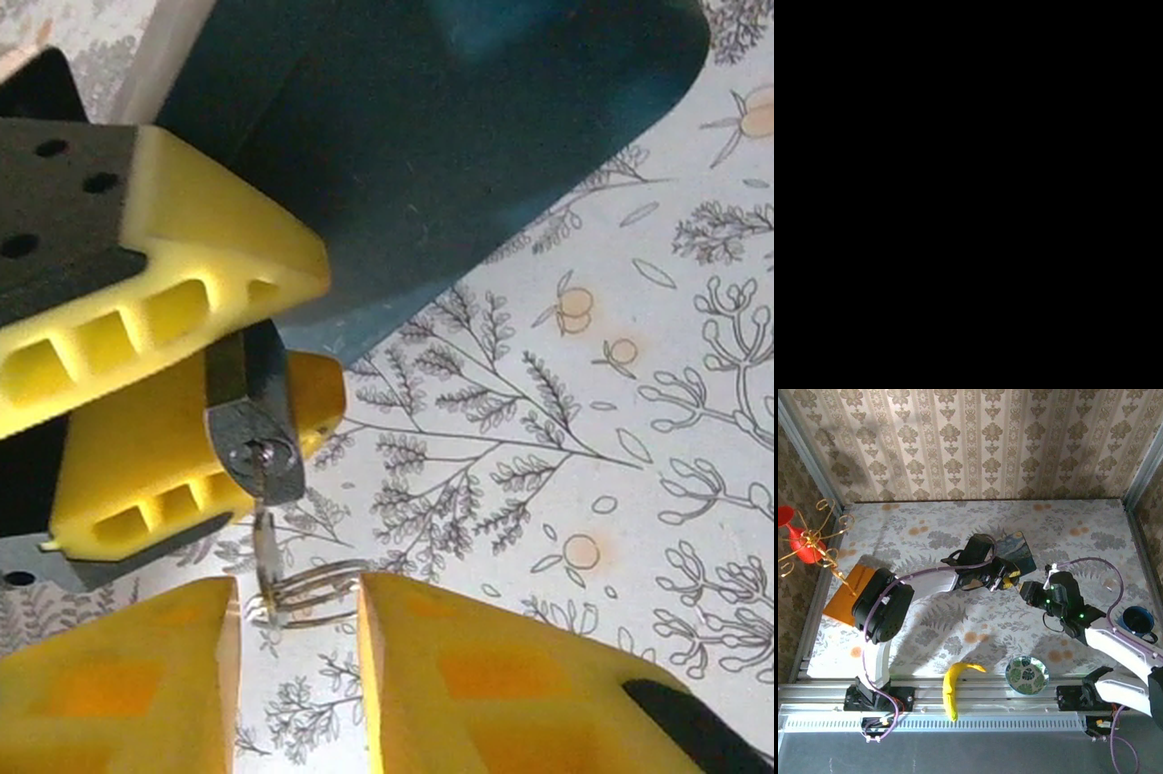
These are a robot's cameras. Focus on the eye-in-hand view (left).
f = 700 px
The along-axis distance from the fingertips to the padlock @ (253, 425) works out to 2.6 cm.
